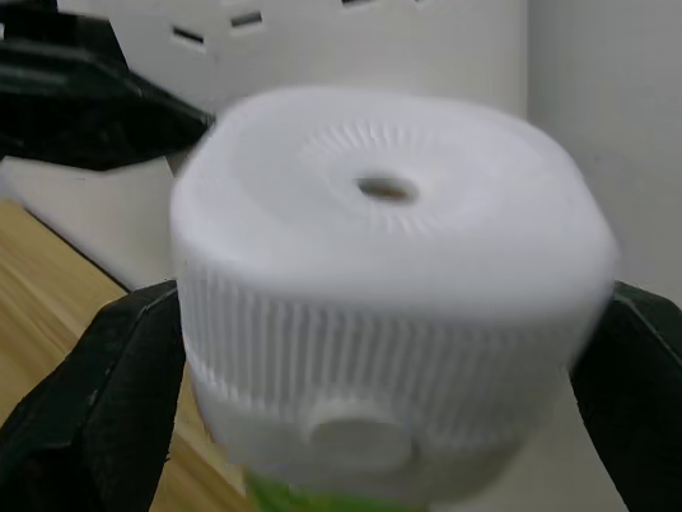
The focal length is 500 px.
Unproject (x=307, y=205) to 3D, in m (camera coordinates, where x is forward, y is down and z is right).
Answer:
(0.070, -0.007, -0.005)

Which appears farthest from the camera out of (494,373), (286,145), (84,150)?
(84,150)

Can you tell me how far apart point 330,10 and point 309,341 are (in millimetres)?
72

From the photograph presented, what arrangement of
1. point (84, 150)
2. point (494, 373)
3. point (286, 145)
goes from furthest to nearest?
point (84, 150) → point (286, 145) → point (494, 373)

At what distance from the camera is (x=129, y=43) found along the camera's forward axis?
0.109 m

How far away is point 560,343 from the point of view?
0.069 m

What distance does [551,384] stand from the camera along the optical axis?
0.074 meters

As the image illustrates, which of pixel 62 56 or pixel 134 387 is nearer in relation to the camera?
pixel 134 387

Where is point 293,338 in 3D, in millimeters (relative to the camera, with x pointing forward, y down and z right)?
(61, 10, -6)

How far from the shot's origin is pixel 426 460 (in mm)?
69

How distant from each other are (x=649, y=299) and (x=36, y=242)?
0.574 m

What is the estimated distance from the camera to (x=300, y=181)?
0.075 metres

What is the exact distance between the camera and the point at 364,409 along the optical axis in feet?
0.206

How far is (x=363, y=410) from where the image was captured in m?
0.063

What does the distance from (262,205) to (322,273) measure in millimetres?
15

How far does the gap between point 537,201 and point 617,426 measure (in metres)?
0.036

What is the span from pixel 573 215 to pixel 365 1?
60mm

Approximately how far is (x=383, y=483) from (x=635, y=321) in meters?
0.043

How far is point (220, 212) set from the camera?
0.068m

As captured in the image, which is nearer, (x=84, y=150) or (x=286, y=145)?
(x=286, y=145)

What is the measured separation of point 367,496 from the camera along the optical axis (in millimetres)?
73

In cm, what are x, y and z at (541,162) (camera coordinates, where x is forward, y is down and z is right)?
(8.1, -1.5, 3.2)
